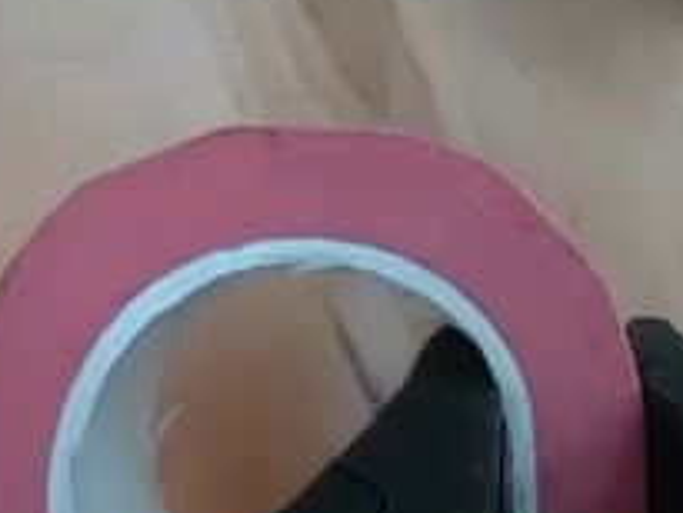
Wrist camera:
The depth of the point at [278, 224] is 9 cm.
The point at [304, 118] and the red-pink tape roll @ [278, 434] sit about 4 cm from each other.
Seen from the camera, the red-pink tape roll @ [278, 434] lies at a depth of 14 cm.
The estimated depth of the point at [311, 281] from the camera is 14 cm.
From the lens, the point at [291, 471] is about 14 cm away.
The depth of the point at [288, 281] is 14 cm.
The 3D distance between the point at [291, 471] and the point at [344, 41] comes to 5 cm.
